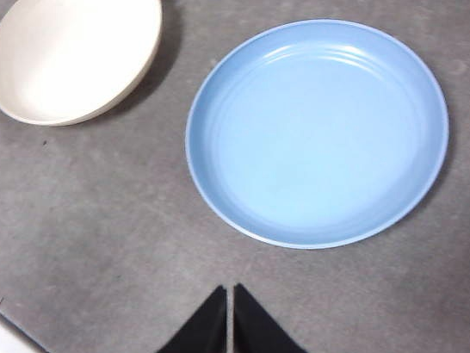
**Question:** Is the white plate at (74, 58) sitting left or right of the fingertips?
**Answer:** left

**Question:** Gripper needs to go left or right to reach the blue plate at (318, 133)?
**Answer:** right

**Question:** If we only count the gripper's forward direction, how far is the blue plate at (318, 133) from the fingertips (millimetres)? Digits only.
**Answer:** 219

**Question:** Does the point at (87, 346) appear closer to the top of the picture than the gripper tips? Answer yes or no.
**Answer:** No

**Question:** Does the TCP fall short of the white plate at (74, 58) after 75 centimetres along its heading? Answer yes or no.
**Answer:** No

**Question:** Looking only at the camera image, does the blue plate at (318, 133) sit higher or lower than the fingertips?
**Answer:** Higher

